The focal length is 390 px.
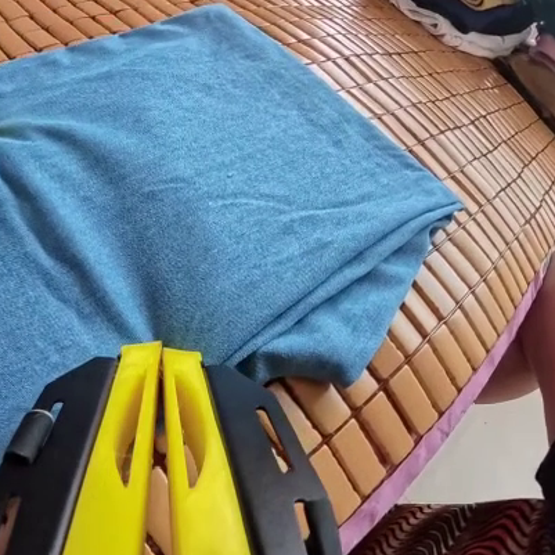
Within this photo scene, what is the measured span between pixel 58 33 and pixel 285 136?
0.685ft

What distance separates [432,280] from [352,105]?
16.4cm

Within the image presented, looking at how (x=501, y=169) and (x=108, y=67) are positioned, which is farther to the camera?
(x=501, y=169)

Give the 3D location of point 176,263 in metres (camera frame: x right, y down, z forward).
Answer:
(-0.047, -0.007, 0.179)

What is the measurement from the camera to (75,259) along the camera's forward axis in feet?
0.528

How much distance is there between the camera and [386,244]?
23.8 cm

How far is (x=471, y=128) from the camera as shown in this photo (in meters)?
0.401

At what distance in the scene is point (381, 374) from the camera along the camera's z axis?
7.80 inches

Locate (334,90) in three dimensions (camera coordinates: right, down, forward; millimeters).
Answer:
(52, -153, 312)

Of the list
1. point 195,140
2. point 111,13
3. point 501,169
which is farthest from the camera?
point 501,169

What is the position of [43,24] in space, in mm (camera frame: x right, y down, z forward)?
(-181, -232, 263)

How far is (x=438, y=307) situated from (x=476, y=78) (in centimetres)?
45.6

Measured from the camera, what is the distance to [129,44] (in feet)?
0.874

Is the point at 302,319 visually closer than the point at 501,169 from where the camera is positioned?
Yes

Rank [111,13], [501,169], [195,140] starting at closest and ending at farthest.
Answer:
[195,140], [111,13], [501,169]

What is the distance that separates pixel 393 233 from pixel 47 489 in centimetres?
23.2

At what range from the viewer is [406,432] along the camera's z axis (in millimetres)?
191

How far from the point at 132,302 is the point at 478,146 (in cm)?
38.4

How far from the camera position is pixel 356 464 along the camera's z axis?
0.566ft

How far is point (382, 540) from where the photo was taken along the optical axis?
41.5 centimetres

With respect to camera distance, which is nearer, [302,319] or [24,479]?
[24,479]

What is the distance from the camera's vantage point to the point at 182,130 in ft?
0.742

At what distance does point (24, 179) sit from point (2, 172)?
0.051 feet
